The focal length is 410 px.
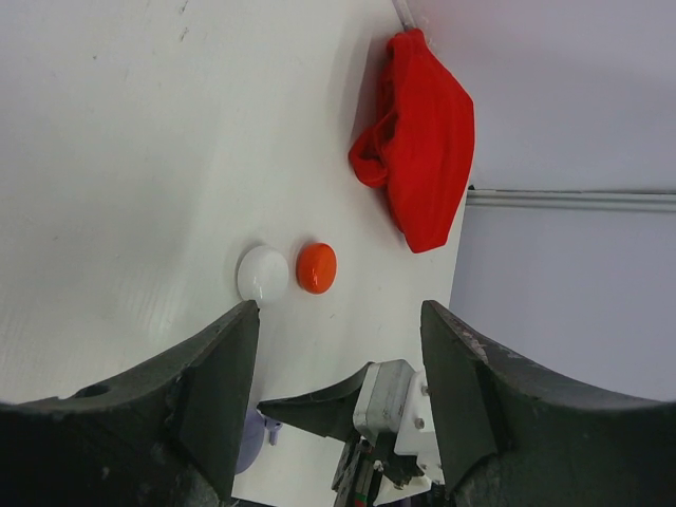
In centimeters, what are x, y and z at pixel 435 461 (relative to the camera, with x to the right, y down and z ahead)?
(4.5, 10.3, 20.2)

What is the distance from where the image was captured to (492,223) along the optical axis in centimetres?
96.9

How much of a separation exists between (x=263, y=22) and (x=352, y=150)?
16.5 centimetres

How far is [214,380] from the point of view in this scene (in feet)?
0.32

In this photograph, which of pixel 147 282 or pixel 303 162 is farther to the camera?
pixel 303 162

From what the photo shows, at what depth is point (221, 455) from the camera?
100 millimetres

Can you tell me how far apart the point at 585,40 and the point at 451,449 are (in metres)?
0.57

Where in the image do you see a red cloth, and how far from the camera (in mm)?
[417,138], 446 mm

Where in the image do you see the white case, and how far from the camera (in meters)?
[262,273], 0.312 meters

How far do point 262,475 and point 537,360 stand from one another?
681mm

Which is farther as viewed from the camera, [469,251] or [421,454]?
[469,251]

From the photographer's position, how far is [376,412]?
0.21 meters

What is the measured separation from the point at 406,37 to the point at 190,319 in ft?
1.25

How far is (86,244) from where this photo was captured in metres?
0.21

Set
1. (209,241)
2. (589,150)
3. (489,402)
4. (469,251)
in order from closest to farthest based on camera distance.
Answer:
(489,402), (209,241), (589,150), (469,251)

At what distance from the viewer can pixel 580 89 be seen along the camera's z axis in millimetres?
587

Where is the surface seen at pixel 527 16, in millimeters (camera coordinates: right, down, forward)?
(219, -283, 487)

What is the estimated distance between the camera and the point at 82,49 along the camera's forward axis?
20.2 centimetres

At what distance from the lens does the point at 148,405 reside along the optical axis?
6.4cm
